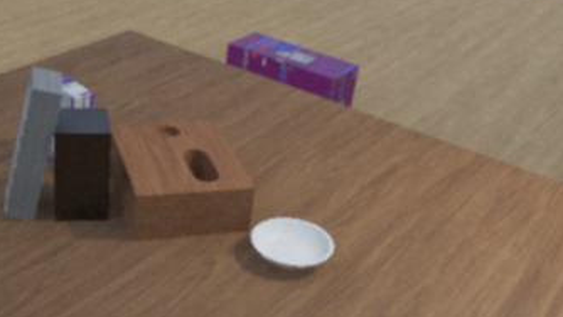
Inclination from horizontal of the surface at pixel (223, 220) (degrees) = 90
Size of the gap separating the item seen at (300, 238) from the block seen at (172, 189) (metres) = 0.017
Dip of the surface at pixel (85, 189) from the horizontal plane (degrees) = 90
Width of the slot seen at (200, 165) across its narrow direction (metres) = 0.032
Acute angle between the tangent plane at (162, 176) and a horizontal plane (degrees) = 0
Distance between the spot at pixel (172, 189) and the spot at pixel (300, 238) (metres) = 0.161
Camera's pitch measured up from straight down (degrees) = 62
